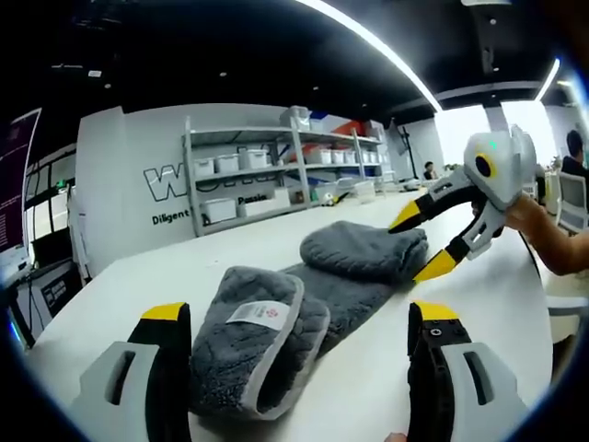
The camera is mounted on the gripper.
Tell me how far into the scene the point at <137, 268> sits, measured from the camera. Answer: 0.458 meters
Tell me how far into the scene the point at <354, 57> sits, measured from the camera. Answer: 2.225 meters
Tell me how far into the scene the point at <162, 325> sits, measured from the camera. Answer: 0.067 meters
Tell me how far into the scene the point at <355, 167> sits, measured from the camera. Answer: 3.898 meters
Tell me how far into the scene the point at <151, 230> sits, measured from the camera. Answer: 2.018 meters
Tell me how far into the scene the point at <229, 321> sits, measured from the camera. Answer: 0.137 meters
